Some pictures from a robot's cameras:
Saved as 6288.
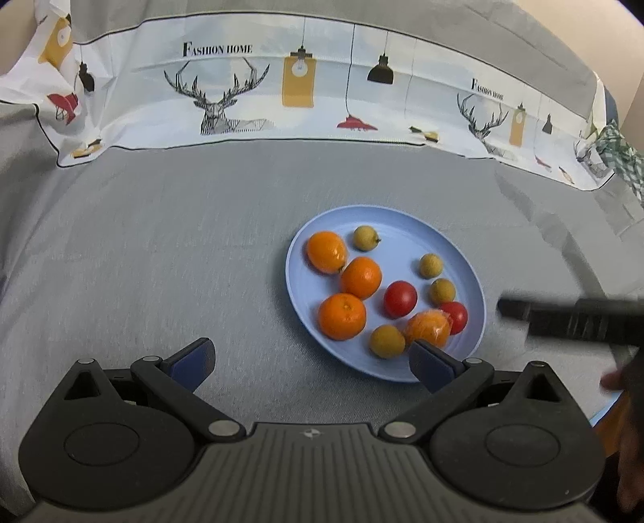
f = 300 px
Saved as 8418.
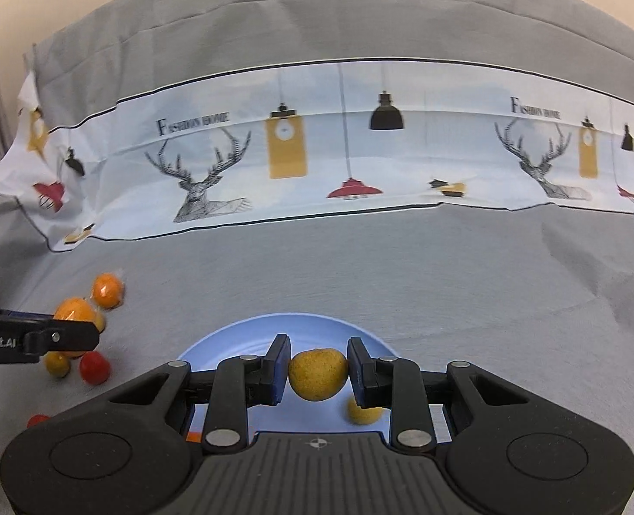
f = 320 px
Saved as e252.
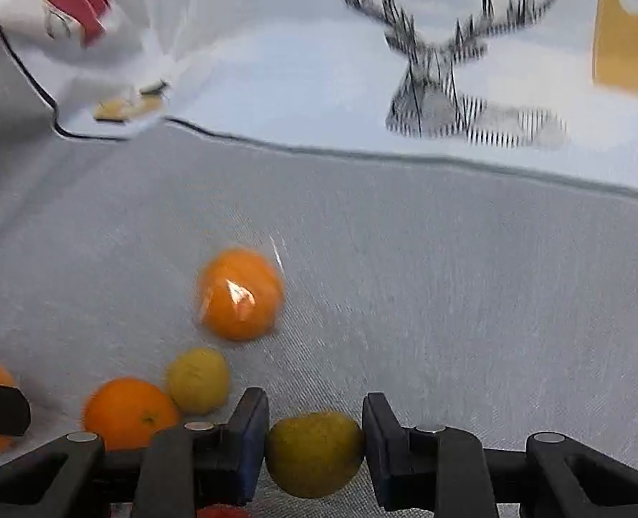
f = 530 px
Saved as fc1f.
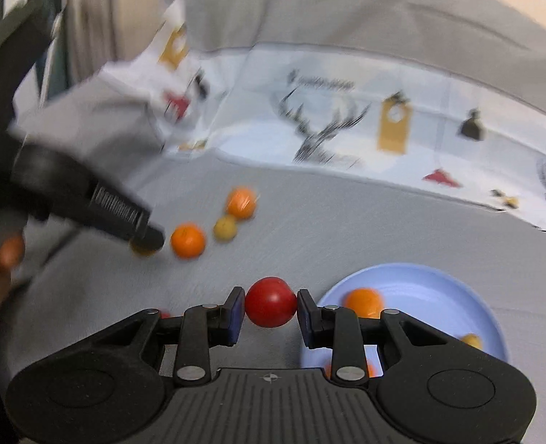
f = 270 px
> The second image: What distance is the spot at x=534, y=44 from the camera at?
40.9 centimeters
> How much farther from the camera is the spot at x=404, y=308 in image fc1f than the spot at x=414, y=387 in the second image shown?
15.1 centimeters
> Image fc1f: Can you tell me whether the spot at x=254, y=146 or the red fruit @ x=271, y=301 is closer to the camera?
The red fruit @ x=271, y=301
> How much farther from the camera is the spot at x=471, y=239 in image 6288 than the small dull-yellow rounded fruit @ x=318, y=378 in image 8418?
24.9 centimeters
